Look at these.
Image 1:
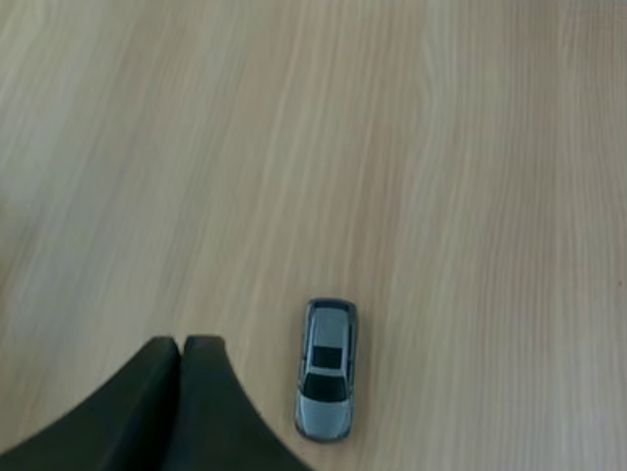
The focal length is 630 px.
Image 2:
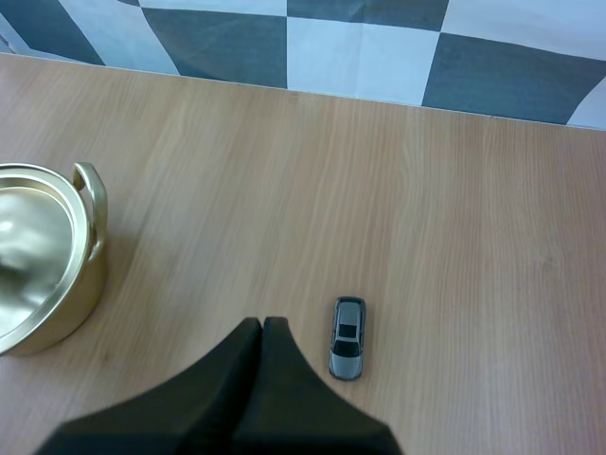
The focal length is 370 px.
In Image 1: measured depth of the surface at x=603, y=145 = 37 centimetres
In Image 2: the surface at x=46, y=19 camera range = 50 centimetres
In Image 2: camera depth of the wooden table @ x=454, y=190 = 37 centimetres
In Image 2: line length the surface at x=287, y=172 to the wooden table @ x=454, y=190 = 17 centimetres
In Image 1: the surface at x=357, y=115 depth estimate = 37 centimetres
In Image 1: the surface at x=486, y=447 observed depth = 31 centimetres
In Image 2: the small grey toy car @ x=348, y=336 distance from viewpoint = 29 centimetres
